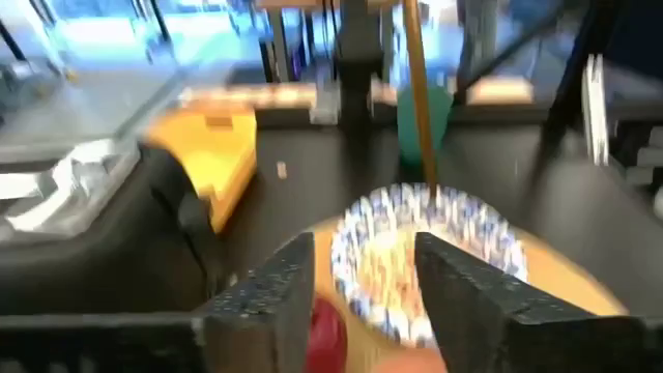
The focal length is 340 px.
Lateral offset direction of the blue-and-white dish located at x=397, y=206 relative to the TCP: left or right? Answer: right
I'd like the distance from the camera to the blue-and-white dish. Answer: 390 millimeters
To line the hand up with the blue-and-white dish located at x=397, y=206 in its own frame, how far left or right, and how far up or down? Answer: 61 millimeters to the right, then 96 millimeters down
